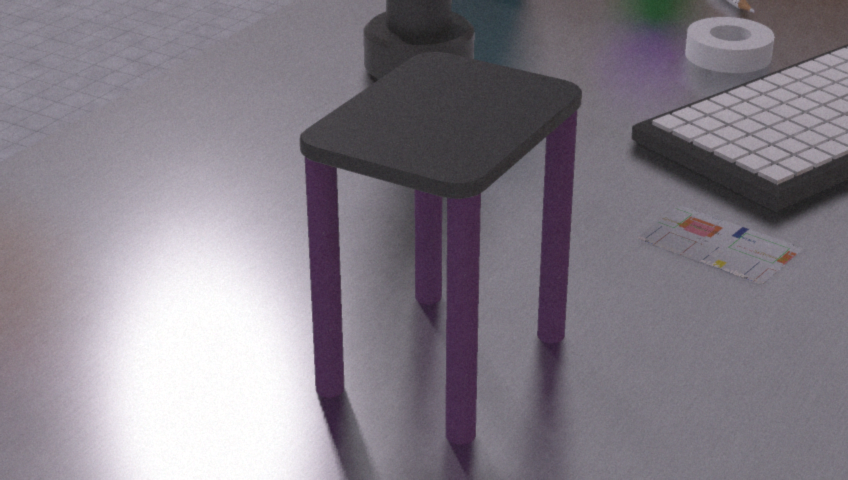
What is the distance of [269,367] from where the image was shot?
31.28 inches

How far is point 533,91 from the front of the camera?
0.744 metres

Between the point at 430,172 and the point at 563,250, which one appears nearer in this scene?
the point at 430,172

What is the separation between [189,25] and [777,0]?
223.6 cm

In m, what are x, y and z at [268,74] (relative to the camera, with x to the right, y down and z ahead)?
(-0.118, -0.126, 1.126)

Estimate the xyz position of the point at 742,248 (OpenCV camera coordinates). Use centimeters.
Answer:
(19.4, 0.5, 90.0)

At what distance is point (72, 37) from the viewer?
10.689 feet

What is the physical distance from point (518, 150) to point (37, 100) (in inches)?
96.08

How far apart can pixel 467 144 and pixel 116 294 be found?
269 millimetres

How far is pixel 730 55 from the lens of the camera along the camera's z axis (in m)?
1.121

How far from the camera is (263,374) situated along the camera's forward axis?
0.789 metres

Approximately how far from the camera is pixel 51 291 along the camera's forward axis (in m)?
0.861

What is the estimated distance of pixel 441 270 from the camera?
0.843m

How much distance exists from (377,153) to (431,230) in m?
0.145

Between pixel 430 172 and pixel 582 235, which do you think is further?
pixel 582 235

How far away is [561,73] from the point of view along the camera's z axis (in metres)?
1.127

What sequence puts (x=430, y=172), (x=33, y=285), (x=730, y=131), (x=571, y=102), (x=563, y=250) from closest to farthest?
(x=430, y=172)
(x=571, y=102)
(x=563, y=250)
(x=33, y=285)
(x=730, y=131)

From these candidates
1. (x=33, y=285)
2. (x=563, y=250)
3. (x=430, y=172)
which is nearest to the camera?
(x=430, y=172)

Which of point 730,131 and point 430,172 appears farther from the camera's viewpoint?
point 730,131

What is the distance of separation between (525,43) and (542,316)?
0.419 meters

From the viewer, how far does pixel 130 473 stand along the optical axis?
718 mm

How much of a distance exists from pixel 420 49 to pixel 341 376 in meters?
0.382

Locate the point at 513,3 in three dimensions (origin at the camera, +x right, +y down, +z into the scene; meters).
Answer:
(0.076, -0.200, 1.252)
